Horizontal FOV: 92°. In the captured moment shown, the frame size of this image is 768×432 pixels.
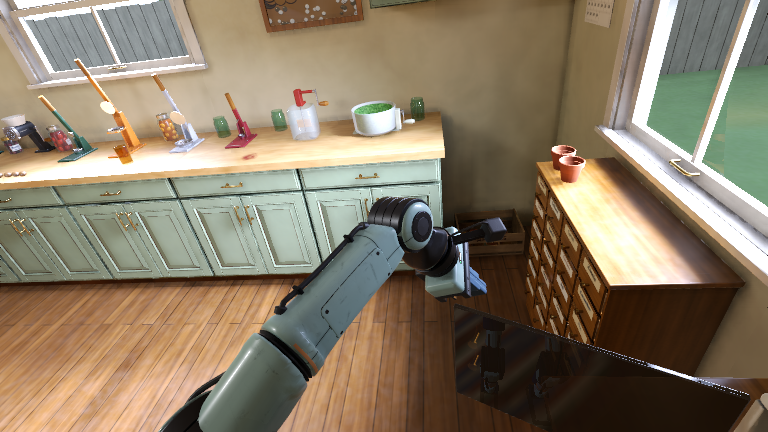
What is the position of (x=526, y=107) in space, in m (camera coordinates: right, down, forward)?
(0.830, -0.632, 2.164)

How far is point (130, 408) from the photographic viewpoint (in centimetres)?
174.9

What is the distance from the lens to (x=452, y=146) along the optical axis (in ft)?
7.657

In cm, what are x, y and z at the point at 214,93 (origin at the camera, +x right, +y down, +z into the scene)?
(-104.8, -75.7, 229.6)

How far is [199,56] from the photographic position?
7.114 ft

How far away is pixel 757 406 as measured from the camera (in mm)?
404

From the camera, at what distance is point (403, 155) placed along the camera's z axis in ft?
5.752

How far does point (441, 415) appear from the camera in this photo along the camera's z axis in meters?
1.546

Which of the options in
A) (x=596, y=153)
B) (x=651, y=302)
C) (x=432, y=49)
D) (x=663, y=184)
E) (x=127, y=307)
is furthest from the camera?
(x=127, y=307)

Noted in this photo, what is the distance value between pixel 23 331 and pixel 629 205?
10.842ft

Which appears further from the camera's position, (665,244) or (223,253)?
(223,253)

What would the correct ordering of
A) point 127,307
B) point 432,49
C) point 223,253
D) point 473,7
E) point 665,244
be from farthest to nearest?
point 127,307 > point 223,253 > point 432,49 > point 473,7 > point 665,244

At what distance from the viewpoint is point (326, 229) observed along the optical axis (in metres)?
2.063

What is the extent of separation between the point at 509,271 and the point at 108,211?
2.363 meters

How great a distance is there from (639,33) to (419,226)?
1427mm

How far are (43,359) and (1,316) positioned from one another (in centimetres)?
72.6

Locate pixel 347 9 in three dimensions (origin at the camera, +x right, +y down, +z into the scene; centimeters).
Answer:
(-19.4, -109.6, 197.2)

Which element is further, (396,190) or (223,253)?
(223,253)

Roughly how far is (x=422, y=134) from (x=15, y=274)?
2873mm

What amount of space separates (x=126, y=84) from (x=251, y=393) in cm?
268.4

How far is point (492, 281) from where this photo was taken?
2172mm

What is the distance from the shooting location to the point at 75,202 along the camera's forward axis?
2.117m

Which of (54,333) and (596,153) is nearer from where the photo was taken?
(596,153)
